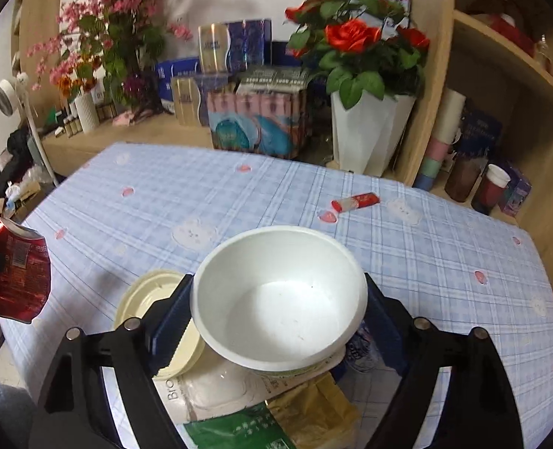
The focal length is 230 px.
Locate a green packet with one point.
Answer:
(239, 433)

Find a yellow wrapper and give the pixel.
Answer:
(314, 400)

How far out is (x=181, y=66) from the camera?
2.074ft

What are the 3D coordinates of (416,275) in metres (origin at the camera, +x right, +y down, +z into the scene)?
(0.181, 0.067, 0.255)

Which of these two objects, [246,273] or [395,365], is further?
[246,273]

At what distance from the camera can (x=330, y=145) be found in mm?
549

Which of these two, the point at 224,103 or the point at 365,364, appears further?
the point at 224,103

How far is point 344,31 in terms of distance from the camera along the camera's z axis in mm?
224

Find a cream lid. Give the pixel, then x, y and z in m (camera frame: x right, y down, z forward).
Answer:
(146, 299), at (-0.112, 0.065, 0.168)

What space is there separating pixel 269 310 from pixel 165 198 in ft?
0.993

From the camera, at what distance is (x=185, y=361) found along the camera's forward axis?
123 mm

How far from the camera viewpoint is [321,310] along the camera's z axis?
0.122 meters

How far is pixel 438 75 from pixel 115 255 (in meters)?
0.555

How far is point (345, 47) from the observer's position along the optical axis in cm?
23.2

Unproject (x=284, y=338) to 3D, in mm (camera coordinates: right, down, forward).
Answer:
(4, 61, 112)

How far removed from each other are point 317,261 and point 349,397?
5.77 inches

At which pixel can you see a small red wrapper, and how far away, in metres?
(355,201), 0.345 metres

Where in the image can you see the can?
(15, 272)

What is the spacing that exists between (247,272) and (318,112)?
0.552m

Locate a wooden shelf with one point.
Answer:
[501,89]

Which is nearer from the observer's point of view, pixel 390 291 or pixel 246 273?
pixel 246 273

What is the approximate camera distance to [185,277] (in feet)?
0.355

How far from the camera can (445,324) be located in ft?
0.661
